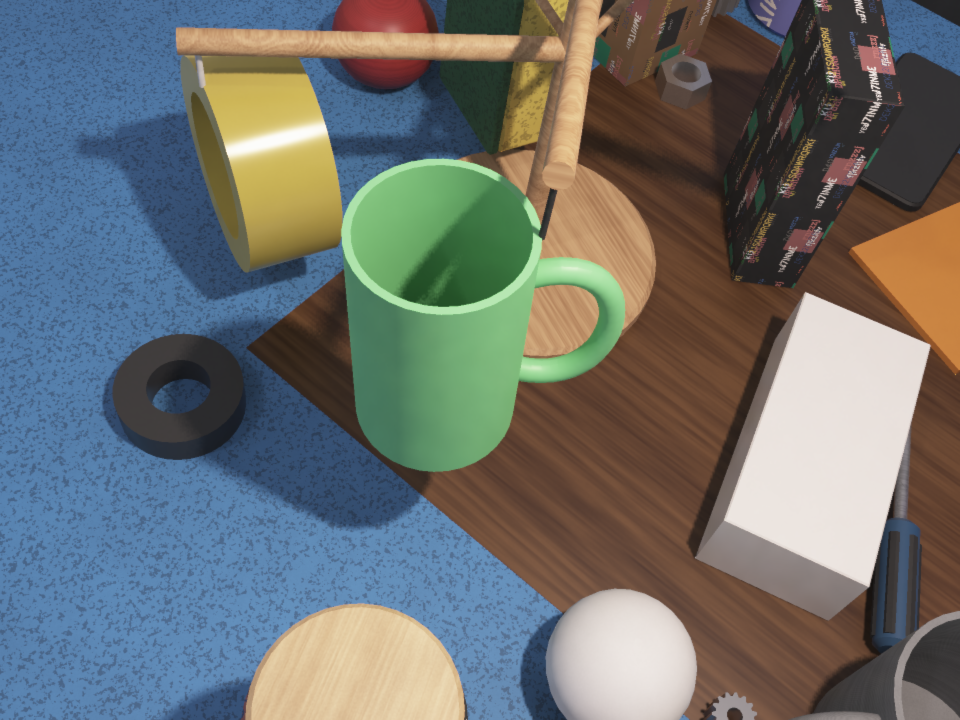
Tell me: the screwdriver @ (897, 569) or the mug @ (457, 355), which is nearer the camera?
the mug
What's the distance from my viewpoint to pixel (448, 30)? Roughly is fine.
~24 inches
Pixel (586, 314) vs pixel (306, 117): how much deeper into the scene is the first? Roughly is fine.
~4 inches
